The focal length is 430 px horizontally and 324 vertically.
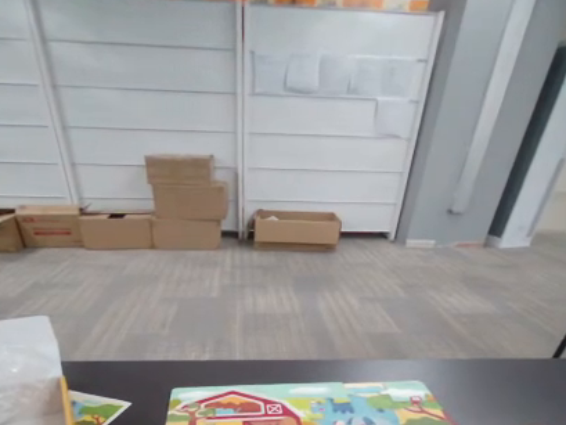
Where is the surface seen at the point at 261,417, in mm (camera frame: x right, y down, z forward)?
(-23, 283, 397)

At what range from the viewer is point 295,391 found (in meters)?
0.45

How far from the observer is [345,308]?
1.96 m

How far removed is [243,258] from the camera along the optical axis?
2.75 m

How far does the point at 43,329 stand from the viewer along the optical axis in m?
0.49

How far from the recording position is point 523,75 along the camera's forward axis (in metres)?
2.92

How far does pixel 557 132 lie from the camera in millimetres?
3173

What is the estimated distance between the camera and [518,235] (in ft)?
11.11

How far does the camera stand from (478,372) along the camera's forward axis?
1460 millimetres

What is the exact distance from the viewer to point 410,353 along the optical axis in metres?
1.55

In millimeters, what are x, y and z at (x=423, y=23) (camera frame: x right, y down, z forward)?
(775, -1299, 2906)

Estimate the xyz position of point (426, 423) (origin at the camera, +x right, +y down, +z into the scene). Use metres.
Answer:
(0.157, 0.294, 0.401)
